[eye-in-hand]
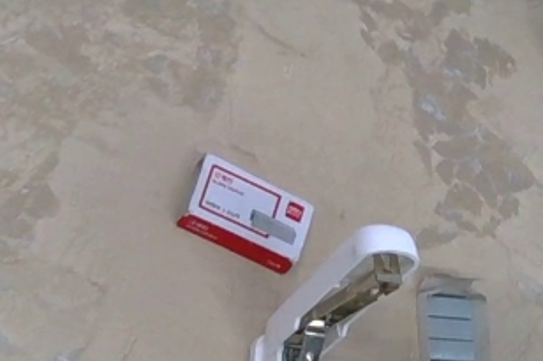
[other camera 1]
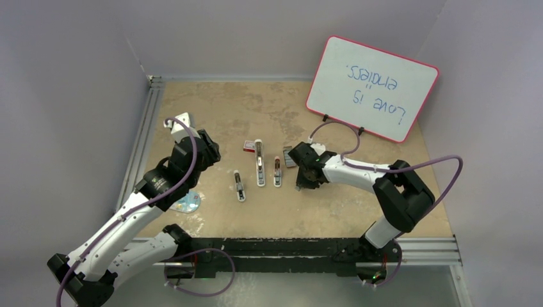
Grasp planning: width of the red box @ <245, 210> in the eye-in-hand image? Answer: 41mm
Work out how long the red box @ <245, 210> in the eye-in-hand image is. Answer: 68mm
